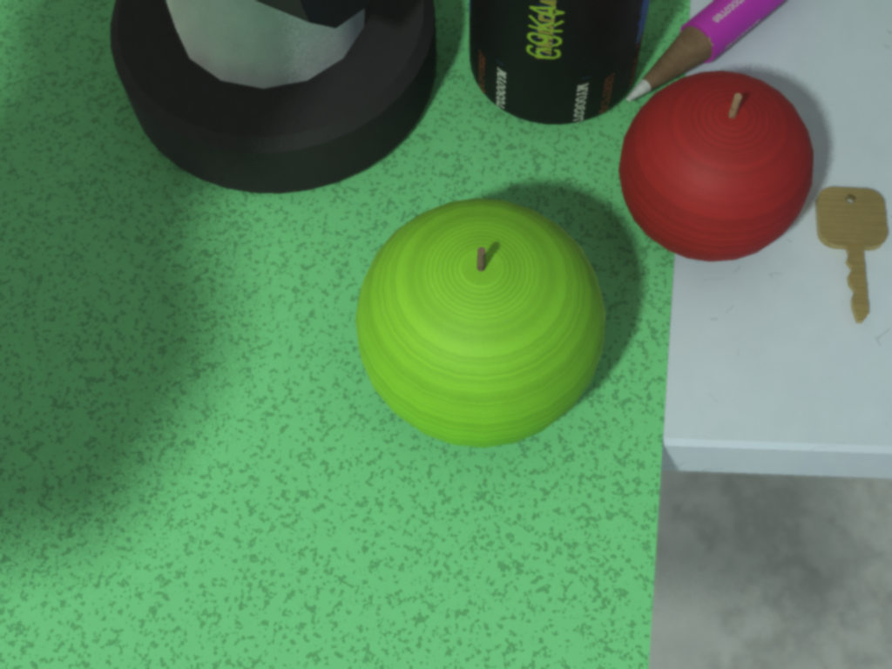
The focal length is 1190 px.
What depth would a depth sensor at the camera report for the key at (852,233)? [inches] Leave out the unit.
17.2
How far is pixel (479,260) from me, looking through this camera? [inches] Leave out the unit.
13.7
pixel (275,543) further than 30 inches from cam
No.
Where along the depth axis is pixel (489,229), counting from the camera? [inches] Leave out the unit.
14.2
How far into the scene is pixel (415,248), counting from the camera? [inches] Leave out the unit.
14.2
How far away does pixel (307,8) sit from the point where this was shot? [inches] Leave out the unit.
14.0
